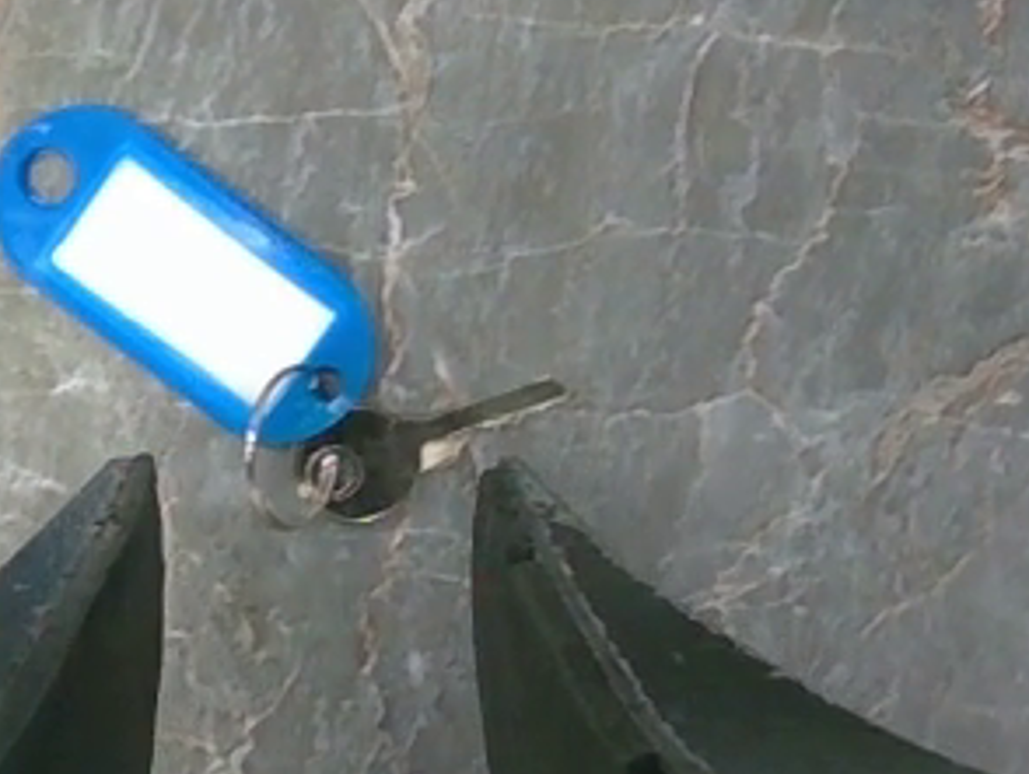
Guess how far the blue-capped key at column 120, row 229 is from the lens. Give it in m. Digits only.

0.170

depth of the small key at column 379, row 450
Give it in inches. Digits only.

6.9

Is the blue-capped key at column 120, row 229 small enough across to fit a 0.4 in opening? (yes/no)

No.

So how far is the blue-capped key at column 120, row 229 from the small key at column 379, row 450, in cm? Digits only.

3.9

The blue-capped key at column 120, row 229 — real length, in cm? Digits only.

5.0

